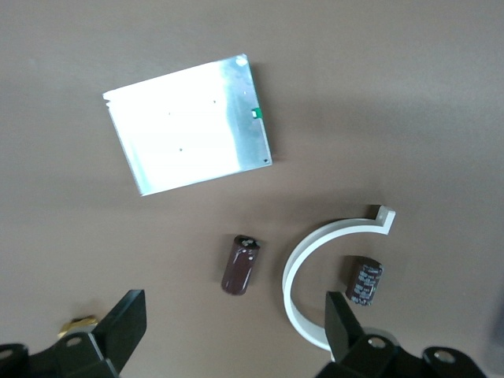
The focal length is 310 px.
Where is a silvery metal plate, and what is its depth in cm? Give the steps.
Location: (190, 126)
Opposite edges: (121, 143), (260, 108)
Span in the image = √((260 - 121)² + (143 - 108)²) = 143 px
Actual span ≈ 13.0 cm
Depth = focal length · actual span / span in the image = 310 · 13.0 / 143 = 28.2 cm
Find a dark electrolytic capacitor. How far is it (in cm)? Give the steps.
Location: (246, 247)
Opposite edges: (232, 294), (248, 237)
Span in the image = √((248 - 232)² + (294 - 237)²) = 59 px
Actual span ≈ 6.5 cm
Depth = focal length · actual span / span in the image = 310 · 6.5 / 59 = 34.2 cm
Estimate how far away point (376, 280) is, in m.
0.329
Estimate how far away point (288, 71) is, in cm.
29.5
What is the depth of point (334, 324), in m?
0.131
